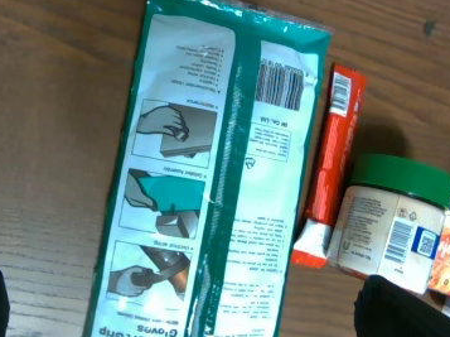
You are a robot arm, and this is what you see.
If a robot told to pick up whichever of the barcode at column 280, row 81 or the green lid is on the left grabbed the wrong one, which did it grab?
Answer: the green lid
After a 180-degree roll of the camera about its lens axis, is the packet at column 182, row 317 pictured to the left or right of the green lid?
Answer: right
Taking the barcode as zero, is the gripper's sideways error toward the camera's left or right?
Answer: left
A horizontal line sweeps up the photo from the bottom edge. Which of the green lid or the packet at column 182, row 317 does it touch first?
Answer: the packet
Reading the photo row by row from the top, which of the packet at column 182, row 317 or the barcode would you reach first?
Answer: the barcode
